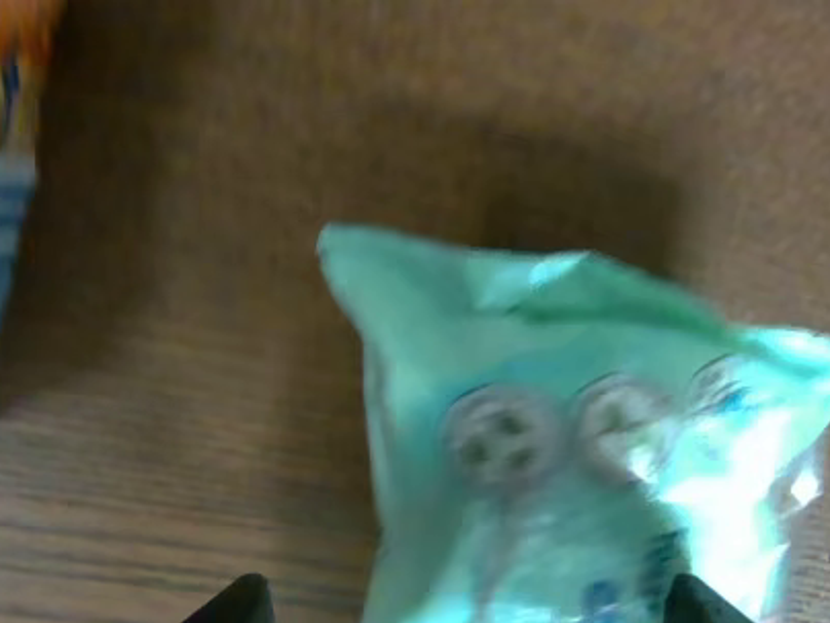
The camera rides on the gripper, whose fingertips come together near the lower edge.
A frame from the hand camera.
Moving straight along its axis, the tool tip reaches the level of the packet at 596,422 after 0.4 in.
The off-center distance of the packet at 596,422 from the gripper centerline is 0.8 in right.
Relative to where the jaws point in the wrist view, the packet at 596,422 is 1.0 in up.
